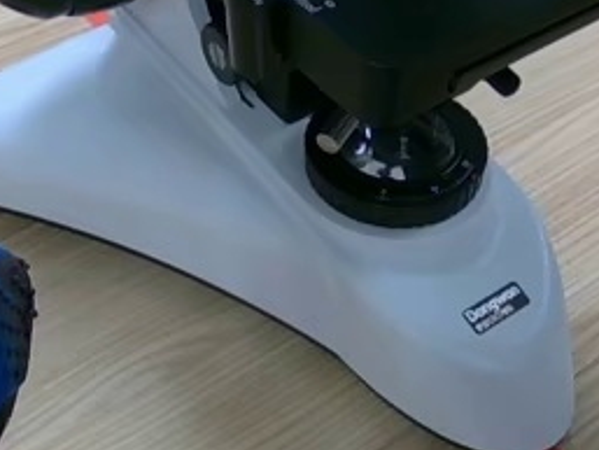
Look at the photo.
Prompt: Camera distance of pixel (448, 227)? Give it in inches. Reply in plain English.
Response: 12.5 inches, roughly.

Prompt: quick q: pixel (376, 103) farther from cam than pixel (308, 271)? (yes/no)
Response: no

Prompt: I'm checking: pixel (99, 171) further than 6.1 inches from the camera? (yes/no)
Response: yes

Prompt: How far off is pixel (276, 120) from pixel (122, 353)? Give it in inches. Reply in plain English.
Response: Just about 4.4 inches.

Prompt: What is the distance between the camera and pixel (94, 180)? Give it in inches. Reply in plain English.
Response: It's 14.7 inches away.

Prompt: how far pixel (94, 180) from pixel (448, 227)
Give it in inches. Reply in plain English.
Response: It comes to 5.8 inches.

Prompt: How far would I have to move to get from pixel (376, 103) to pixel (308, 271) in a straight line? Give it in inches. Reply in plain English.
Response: Roughly 4.9 inches in a straight line.

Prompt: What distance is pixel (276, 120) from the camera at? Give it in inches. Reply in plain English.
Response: Somewhere near 13.6 inches.

